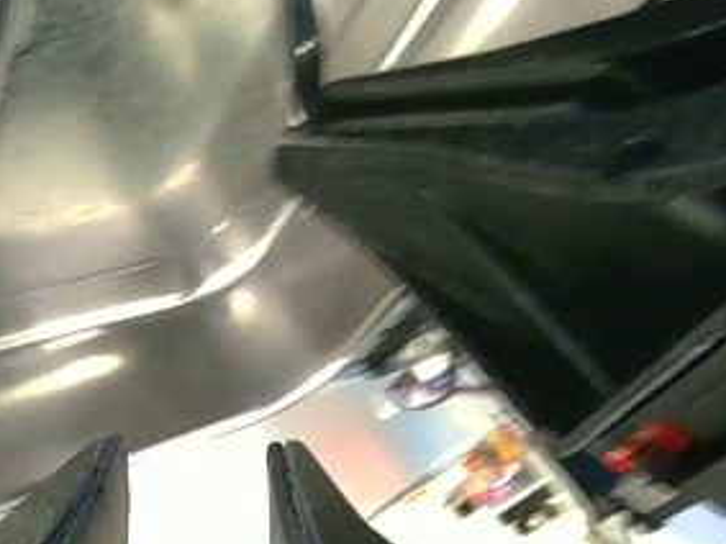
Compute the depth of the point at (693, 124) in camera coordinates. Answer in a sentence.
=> The camera sees the point at (693, 124) at a depth of 14.7 centimetres.
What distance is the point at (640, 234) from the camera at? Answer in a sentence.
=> The scene depth at the point at (640, 234) is 15.7 centimetres.
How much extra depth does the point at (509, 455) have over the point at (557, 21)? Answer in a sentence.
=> The point at (509, 455) sits deeper in the scene than the point at (557, 21), by 84.6 centimetres.
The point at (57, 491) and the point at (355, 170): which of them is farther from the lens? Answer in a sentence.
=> Ranking the point at (57, 491) and the point at (355, 170) by depth, the farther comes out as the point at (355, 170).
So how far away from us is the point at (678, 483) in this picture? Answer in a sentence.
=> The point at (678, 483) sits 17.5 centimetres from the camera.
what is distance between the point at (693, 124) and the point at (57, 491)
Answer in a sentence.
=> Measured point to point, the point at (693, 124) and the point at (57, 491) are 9.9 centimetres apart.
